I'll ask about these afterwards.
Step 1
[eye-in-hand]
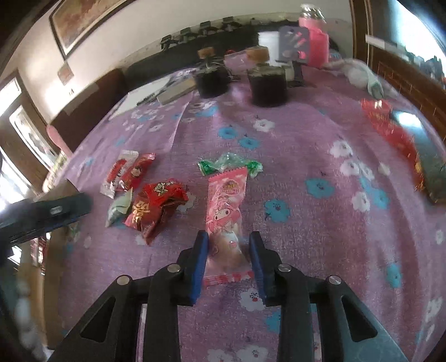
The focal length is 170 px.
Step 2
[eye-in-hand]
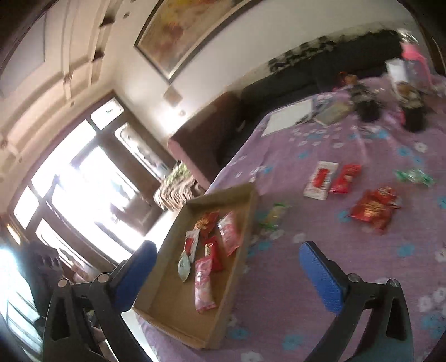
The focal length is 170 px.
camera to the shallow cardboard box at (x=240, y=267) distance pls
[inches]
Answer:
8.8
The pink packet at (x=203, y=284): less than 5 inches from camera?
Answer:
no
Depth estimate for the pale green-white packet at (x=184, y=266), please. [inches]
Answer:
11.3
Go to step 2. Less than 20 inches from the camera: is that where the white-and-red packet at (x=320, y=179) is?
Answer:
yes
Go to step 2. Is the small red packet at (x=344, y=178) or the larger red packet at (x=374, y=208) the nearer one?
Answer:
larger red packet
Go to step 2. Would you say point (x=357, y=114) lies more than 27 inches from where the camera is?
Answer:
no
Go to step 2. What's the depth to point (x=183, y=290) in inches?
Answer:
10.4
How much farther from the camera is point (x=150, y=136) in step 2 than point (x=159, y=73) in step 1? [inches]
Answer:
76.5
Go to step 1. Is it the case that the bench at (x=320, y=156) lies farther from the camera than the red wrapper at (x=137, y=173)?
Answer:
no
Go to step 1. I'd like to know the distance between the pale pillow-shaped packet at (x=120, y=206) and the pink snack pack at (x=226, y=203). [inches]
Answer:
4.5
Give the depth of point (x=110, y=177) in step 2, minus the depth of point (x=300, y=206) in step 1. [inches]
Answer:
92.4
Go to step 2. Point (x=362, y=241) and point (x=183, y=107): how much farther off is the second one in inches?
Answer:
84.7
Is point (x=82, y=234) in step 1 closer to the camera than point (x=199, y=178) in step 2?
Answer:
yes
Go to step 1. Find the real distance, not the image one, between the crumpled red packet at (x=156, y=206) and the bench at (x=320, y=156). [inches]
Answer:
6.6
